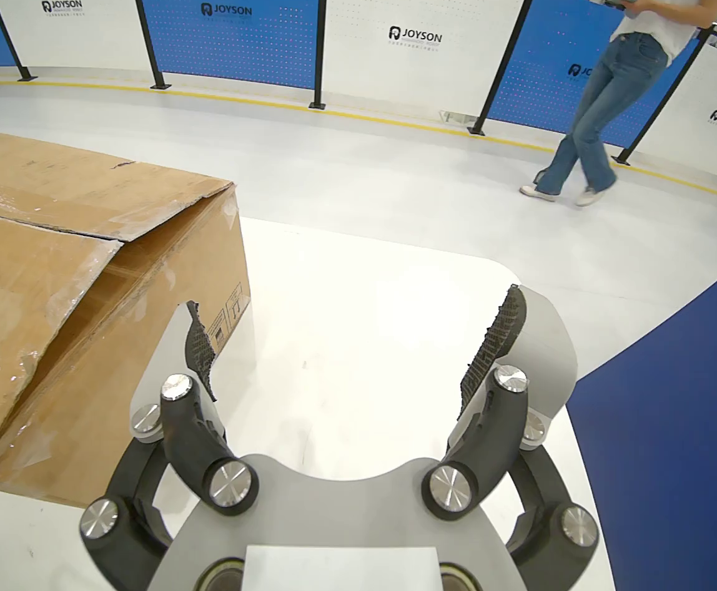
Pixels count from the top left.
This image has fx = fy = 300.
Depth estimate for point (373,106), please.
Roughly 2.545 m.

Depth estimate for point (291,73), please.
Roughly 2.378 m.

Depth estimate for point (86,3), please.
Roughly 1.963 m.

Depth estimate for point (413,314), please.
Roughly 0.399 m.

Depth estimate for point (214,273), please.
Roughly 0.277 m.

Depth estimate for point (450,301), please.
Roughly 0.423 m.

